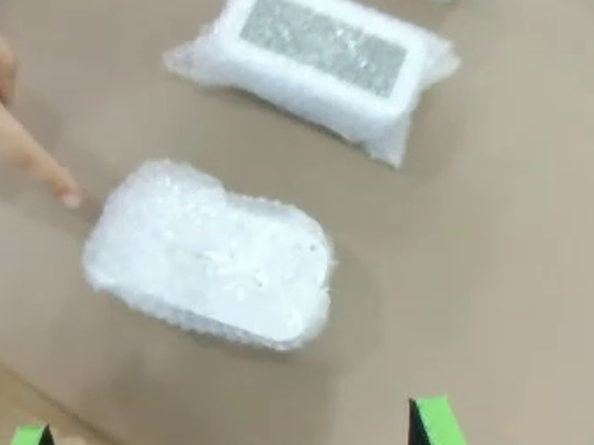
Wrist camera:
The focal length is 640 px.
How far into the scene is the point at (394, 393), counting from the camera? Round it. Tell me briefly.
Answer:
Looks like 0.43 m.
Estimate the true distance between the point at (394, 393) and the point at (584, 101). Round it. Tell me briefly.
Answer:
Approximately 0.28 m.
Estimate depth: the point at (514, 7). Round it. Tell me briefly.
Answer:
Depth: 0.50 m.
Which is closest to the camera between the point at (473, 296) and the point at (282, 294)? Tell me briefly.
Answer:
The point at (282, 294), it seems.
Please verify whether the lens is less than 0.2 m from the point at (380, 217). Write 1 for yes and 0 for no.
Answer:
0
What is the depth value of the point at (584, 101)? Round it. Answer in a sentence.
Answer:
It's 0.49 m away.
